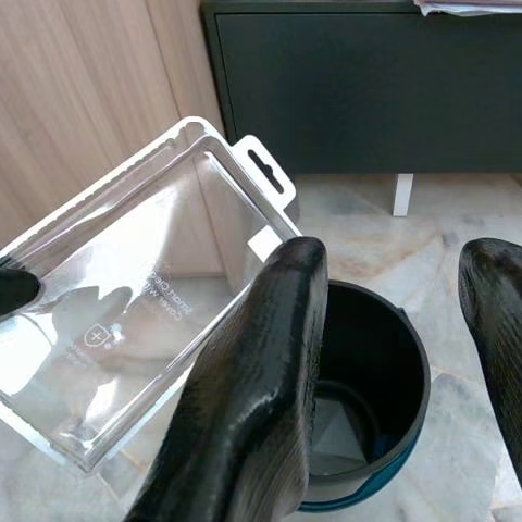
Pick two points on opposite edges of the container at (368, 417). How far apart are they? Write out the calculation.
Actual span ≈ 26.5 cm
Endpoints: (358, 501), (384, 299)
Apparent span = √((384 - 358)² + (501 - 299)²) = 204 px
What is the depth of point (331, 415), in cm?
77.1
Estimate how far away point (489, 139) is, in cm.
84.3
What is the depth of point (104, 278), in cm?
22.7
